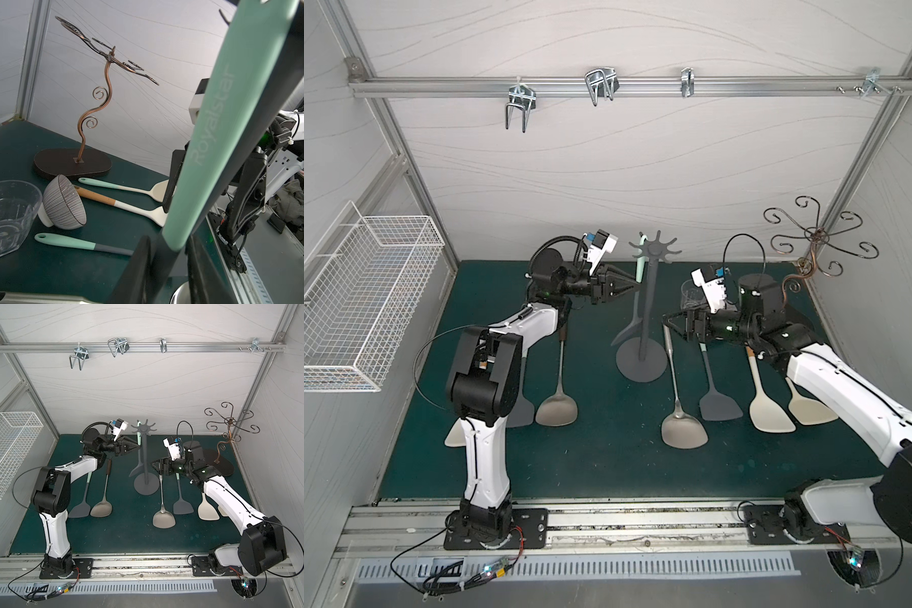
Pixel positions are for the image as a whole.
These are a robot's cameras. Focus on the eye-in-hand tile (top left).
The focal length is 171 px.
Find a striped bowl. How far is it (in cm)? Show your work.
Location: (66, 202)
Opposite edges: (48, 184), (70, 229)
Apparent size = √((70 − 48)² + (229 − 184)²) = 50 px
Actual size ≈ 9.2 cm
Distance = focal length × actual size ÷ apparent size = 171 × 9.2 ÷ 50 = 31.5 cm
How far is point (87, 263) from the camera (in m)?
0.324
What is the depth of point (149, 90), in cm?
62.4
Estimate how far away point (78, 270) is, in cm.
30.8
